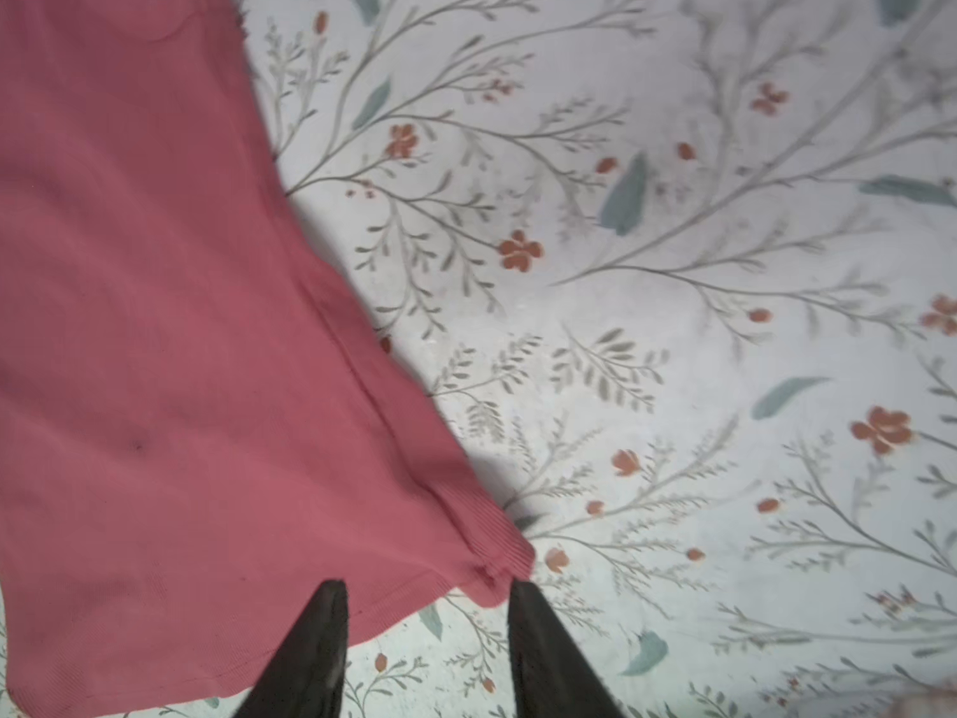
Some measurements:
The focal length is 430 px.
Q: My fingers vs the pink cloth at pixel (200, 453): how far apart, left to right?
A: left 13.5cm
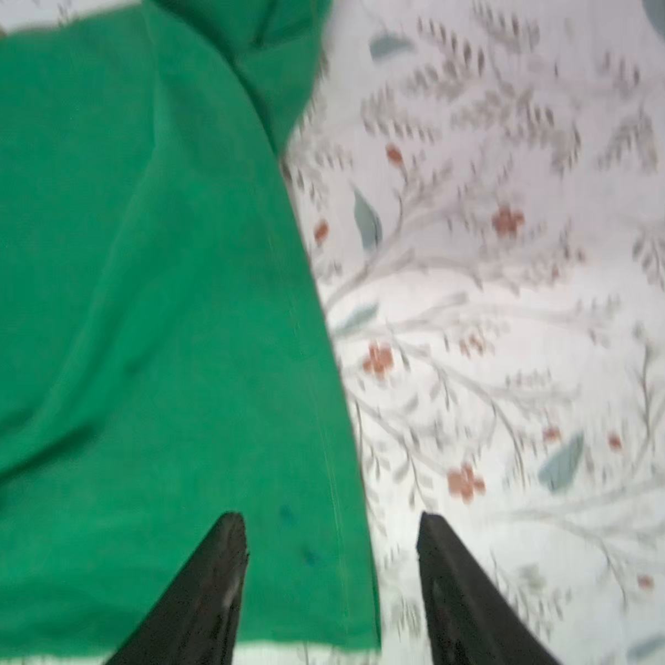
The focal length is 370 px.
Q: My fingers vs the green cloth at pixel (71, 379): how far apart, left to right?
A: left 14.2cm
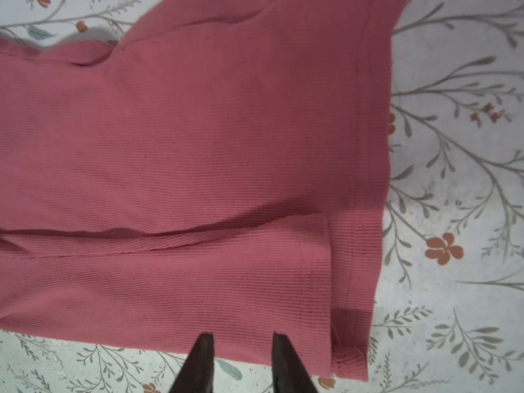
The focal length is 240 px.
Q: My fingers vs the pink cloth at pixel (146, 190): how far apart, left to right?
A: left 6.3cm
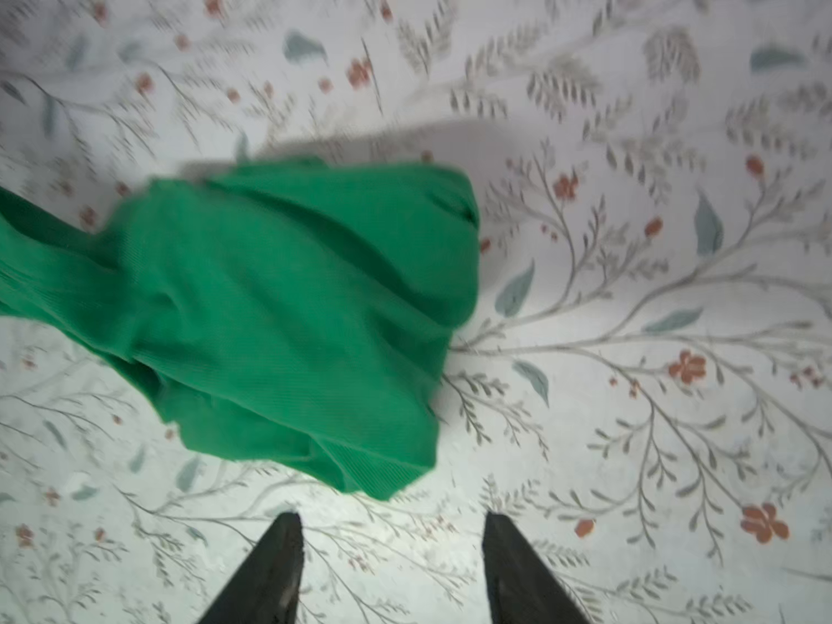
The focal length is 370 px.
Q: My fingers vs the green cloth at pixel (272, 294): how far apart, left to right?
A: left 5.8cm
